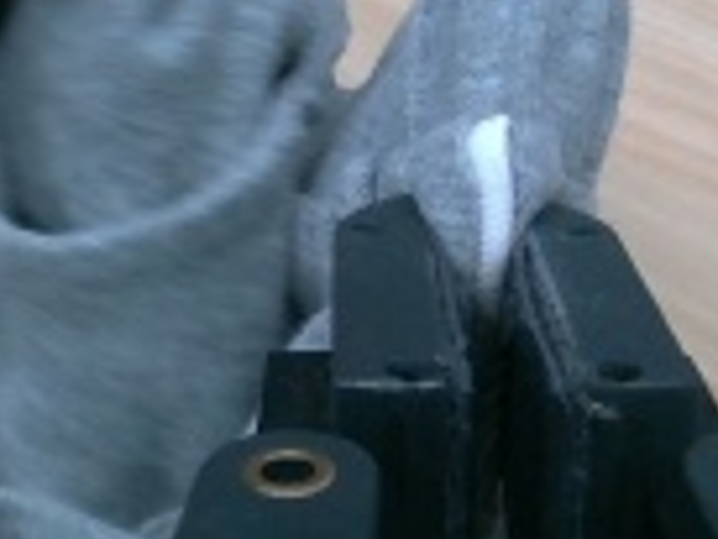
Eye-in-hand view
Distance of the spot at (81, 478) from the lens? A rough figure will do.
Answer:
It's roughly 14 cm from the lens.
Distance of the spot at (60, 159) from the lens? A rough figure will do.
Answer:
It's roughly 14 cm from the lens.
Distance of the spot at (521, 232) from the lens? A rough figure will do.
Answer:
It's roughly 10 cm from the lens.
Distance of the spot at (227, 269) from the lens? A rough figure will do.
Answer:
It's roughly 13 cm from the lens.
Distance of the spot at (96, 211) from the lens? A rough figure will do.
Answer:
It's roughly 14 cm from the lens.
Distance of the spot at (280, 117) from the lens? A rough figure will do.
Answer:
It's roughly 14 cm from the lens.
